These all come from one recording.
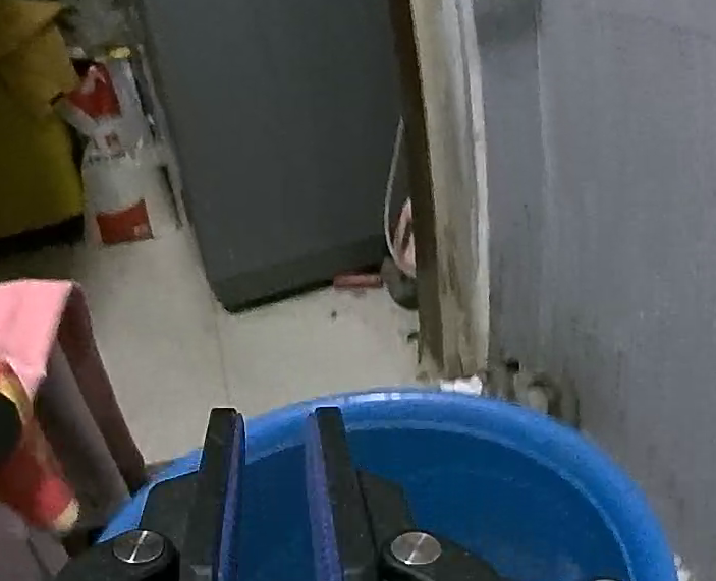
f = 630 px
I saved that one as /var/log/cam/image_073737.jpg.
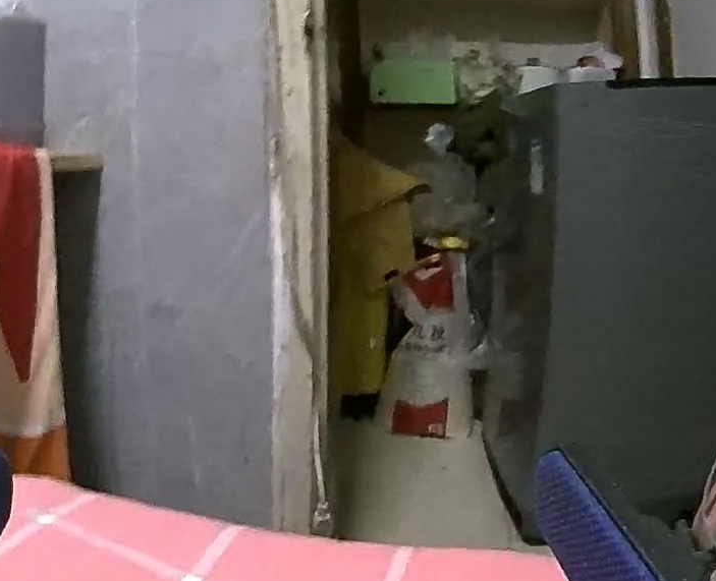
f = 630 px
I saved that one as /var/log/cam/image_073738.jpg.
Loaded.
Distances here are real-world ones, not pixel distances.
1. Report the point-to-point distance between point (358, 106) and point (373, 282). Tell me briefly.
Around 0.547 meters.
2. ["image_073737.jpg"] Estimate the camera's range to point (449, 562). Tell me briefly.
Estimated at 0.080 meters.
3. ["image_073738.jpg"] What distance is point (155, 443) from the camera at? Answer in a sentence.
I'd say 0.738 meters.
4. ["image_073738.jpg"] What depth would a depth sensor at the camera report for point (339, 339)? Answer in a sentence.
Its depth is about 1.660 meters.
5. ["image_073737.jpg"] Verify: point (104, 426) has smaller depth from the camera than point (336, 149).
Yes.
